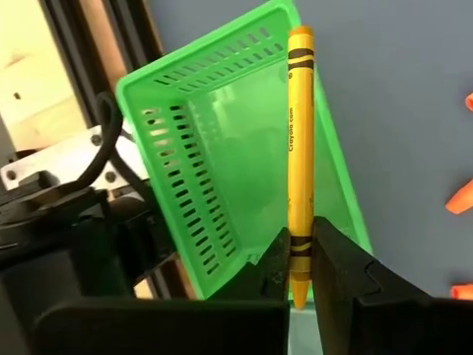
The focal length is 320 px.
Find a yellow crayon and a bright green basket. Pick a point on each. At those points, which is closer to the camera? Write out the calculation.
Yellow crayon: at (299, 148), depth: about 9.3 cm
Bright green basket: at (225, 157), depth: about 23.7 cm
Depths: 9.3 < 23.7
Closer: yellow crayon
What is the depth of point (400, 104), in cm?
19.5
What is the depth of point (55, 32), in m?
0.24
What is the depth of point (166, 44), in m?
0.23
